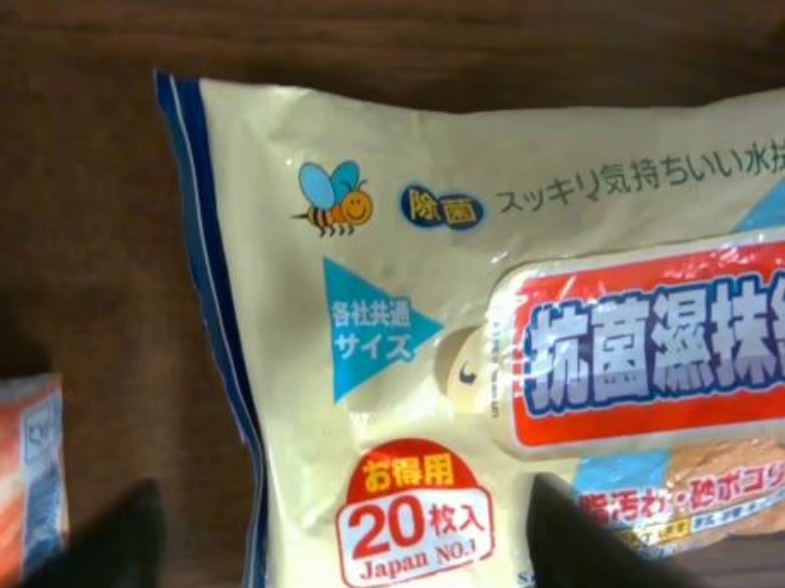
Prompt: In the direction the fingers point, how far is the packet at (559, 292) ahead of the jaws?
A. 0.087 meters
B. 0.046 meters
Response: B

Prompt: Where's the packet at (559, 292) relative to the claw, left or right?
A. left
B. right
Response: B

